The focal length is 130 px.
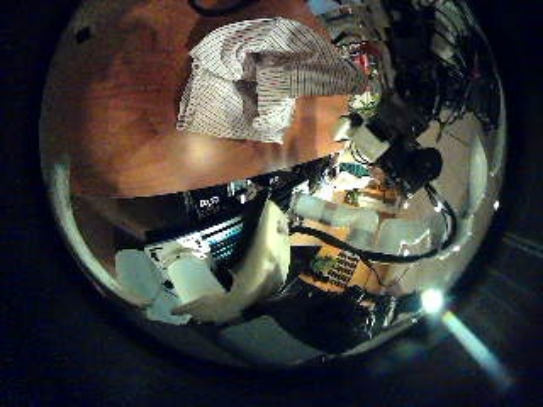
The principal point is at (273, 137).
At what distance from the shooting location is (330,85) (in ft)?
0.447

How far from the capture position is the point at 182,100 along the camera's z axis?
12.7cm

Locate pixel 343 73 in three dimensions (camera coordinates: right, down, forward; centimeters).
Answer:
(7.8, -7.0, 12.2)

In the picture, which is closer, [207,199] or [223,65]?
[223,65]

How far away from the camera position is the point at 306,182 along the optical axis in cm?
53.0

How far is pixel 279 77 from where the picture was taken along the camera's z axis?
0.504 feet

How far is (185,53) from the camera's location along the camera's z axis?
13.1cm

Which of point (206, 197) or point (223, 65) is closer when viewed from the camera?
point (223, 65)

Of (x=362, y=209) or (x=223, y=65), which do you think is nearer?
(x=223, y=65)

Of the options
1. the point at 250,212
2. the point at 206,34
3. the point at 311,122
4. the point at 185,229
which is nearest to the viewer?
the point at 206,34

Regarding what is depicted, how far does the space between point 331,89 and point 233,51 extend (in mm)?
121

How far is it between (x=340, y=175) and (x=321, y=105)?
1002 millimetres

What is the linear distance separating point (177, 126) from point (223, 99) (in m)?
0.067

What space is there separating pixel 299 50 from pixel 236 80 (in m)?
0.098

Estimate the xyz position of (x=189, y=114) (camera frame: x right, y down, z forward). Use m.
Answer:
(-0.093, -0.025, 0.124)

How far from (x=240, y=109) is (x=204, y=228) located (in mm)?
262

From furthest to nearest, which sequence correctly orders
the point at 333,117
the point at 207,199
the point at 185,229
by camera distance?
the point at 333,117 → the point at 207,199 → the point at 185,229

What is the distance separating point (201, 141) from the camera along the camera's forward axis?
167 millimetres

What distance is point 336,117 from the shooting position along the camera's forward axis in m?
0.631

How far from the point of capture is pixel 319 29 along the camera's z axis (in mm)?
434

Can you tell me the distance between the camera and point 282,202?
0.425 meters

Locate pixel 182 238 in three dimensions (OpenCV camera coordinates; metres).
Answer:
(-0.181, 0.201, 0.174)

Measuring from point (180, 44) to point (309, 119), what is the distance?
0.371 meters
